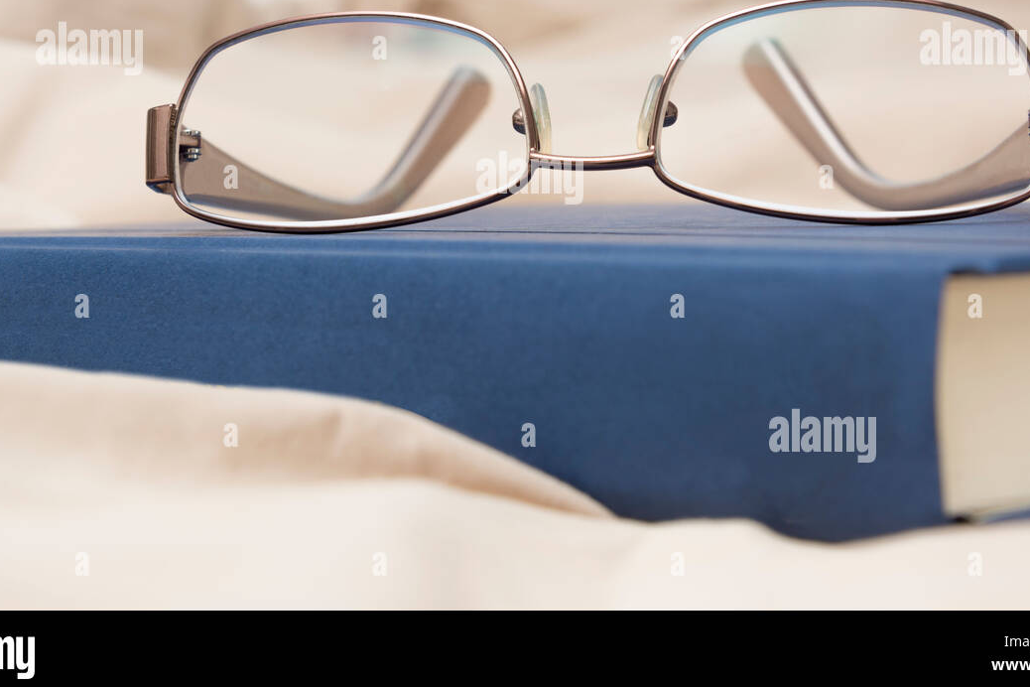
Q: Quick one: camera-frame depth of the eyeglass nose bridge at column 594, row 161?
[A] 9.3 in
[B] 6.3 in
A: B
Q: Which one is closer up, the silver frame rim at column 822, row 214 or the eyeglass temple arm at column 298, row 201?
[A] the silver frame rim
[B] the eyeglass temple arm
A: A
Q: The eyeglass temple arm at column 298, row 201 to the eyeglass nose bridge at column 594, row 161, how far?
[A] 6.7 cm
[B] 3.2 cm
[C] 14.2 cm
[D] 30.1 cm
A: A
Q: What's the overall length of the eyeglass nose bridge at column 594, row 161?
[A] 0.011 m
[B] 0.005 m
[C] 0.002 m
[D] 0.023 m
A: D
